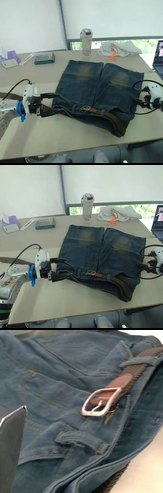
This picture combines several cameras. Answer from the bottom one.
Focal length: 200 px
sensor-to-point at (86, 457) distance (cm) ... 19.9
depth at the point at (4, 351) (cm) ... 33.8
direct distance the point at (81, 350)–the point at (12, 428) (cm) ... 30.0
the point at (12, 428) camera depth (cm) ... 8.3
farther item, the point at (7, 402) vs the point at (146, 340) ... point at (146, 340)
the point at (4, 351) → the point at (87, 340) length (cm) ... 15.2
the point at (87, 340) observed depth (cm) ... 38.4
